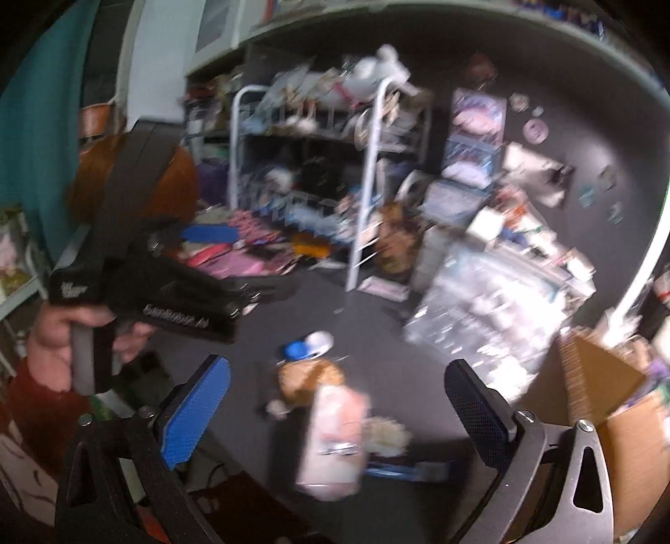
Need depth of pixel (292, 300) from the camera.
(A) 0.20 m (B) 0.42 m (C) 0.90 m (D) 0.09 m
(B) 0.42 m
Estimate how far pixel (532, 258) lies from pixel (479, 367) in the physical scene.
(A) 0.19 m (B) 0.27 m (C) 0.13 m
(A) 0.19 m
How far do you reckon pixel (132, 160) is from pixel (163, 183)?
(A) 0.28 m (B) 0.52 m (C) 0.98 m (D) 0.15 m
(A) 0.28 m
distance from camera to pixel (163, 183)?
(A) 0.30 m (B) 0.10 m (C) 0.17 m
(A) 0.30 m
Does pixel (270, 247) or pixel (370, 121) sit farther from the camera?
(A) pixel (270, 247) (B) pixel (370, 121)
(A) pixel (270, 247)
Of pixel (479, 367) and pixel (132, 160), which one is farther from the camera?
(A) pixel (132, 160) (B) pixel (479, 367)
(B) pixel (479, 367)
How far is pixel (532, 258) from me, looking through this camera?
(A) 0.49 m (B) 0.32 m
(B) 0.32 m
